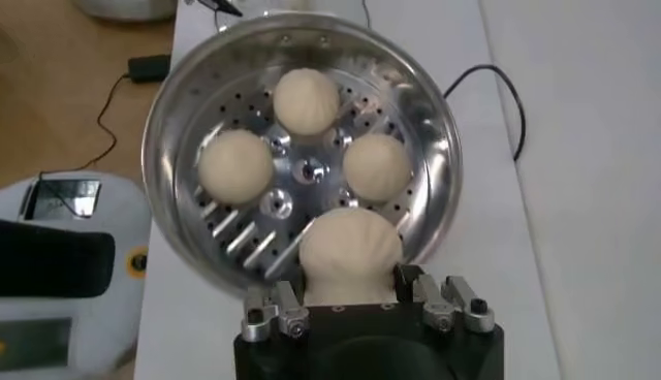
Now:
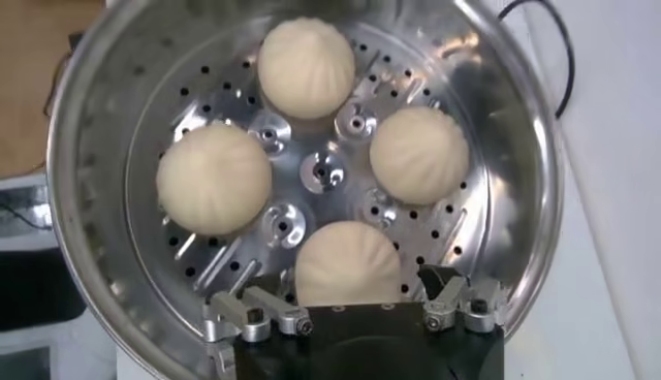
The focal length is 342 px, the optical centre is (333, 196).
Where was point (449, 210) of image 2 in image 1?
[397, 208]
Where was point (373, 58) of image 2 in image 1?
[355, 99]
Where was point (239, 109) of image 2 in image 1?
[257, 124]
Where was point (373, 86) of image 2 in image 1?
[353, 117]
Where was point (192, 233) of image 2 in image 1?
[213, 201]
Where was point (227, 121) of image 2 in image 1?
[249, 131]
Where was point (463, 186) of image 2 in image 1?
[409, 192]
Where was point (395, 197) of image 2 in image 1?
[357, 194]
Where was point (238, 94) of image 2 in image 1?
[258, 114]
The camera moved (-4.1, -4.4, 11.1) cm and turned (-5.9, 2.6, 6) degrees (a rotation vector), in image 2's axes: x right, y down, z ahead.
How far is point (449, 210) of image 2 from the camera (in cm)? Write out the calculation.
In image 1: (397, 208)
Lens distortion: small
With the camera's turn undone = (397, 208) rotated by (5.9, -2.6, -6) degrees = (380, 167)
Parallax in x = 380 - 449 = -69 px
Pixels from centre = 380 - 333 = 47 px
Depth = (focal length * move right - pixels from centre * move ahead) / parallax = (342 * (-4.1) - 47 * 11.1) / (-69) = (-1402.2 - 521.7) / (-69) = -1923.9 / (-69) = 27.9 cm
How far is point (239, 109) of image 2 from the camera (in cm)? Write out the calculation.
In image 1: (257, 124)
Lens distortion: small
With the camera's turn undone = (257, 124) rotated by (5.9, -2.6, -6) degrees = (229, 95)
Parallax in y = 95 - 109 = -14 px
Pixels from centre = 95 - 196 = -101 px
Depth = (focal length * move down - pixels from centre * move ahead) / parallax = (342 * (-4.4) - (-101) * 11.1) / (-14) = (-1504.8 - (-1121.1)) / (-14) = -383.7 / (-14) = 27.4 cm
